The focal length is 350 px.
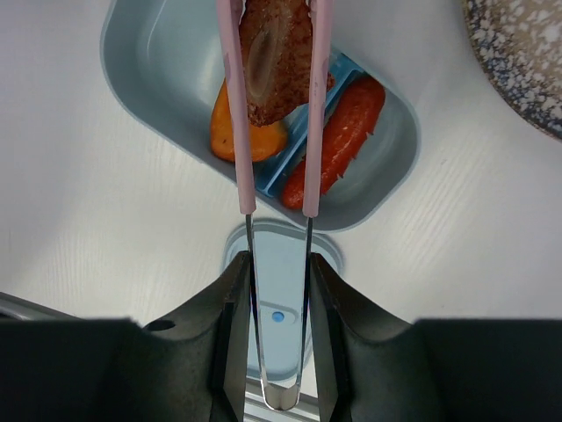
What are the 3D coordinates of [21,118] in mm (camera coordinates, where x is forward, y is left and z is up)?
(259, 200, 73)

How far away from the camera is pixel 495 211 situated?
253mm

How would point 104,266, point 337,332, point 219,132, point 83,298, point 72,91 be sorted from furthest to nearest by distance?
point 83,298, point 104,266, point 72,91, point 219,132, point 337,332

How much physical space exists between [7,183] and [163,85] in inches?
6.88

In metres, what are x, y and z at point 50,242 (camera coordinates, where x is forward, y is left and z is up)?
(0.313, 0.216, -0.025)

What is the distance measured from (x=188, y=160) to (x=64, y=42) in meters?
0.111

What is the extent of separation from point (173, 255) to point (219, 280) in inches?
8.34

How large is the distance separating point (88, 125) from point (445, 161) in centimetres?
26.2

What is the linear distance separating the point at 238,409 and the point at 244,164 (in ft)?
0.253

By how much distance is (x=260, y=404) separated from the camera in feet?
1.294

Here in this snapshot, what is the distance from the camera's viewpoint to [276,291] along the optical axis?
1.004 feet

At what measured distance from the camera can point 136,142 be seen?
0.258 m

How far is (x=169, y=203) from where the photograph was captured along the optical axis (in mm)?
281

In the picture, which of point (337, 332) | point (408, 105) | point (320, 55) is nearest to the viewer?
point (337, 332)

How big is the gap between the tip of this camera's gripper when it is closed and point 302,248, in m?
0.132

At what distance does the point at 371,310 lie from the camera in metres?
0.084

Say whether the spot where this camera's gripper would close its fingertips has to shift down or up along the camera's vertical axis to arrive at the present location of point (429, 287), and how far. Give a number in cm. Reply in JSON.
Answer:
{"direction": "down", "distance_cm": 4.3}

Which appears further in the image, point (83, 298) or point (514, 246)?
point (83, 298)

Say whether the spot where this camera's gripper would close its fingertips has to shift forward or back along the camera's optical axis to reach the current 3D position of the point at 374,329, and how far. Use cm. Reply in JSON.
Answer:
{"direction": "back", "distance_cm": 8.0}

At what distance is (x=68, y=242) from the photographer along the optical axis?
0.311 meters

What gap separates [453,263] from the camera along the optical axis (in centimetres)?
27.8

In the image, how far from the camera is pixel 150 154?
0.857 ft

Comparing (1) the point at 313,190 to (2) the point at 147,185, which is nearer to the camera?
(1) the point at 313,190

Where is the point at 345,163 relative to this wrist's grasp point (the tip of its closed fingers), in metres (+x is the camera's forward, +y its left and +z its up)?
(0.070, -0.040, 0.052)

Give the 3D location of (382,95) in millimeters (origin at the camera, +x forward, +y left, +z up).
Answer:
(201, -57, 70)

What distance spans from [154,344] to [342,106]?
0.620ft
